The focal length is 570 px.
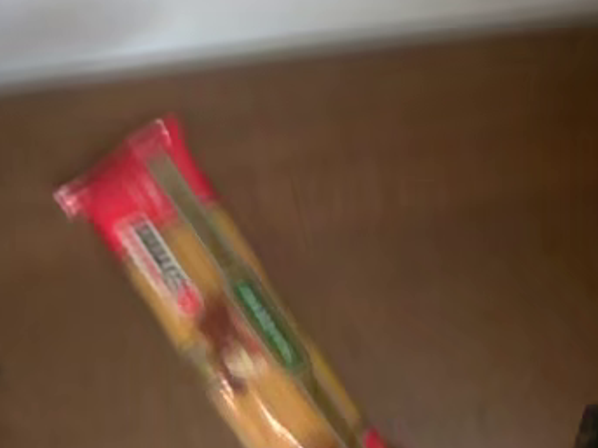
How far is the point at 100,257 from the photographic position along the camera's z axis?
40.7 centimetres

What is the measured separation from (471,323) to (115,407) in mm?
259

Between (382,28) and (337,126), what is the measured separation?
3.61 inches

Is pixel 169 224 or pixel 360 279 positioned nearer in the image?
pixel 169 224

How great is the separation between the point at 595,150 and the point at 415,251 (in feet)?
0.574

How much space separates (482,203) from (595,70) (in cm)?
16.1

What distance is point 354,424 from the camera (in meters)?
0.362

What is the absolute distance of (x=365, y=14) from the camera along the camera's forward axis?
1.446ft

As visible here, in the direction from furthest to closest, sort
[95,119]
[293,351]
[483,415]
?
[95,119] → [483,415] → [293,351]

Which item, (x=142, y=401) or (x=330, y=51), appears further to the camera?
(x=330, y=51)

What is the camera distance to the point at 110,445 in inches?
14.74

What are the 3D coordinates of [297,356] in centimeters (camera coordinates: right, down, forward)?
(-0.1, 8.5, 36.4)

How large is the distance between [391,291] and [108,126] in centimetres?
24.9

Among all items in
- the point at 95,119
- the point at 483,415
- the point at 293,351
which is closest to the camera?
the point at 293,351

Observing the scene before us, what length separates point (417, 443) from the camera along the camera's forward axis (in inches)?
15.37

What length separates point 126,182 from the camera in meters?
0.389

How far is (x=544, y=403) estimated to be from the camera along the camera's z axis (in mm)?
405

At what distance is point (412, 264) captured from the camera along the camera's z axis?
1.391 ft

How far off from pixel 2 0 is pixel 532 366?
1.430 feet

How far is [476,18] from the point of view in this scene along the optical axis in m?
0.472

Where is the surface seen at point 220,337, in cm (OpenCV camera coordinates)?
(-5.0, 7.2, 35.9)

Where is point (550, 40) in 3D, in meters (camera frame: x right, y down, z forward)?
(0.213, -0.156, 0.486)

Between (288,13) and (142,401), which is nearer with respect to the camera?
(142,401)
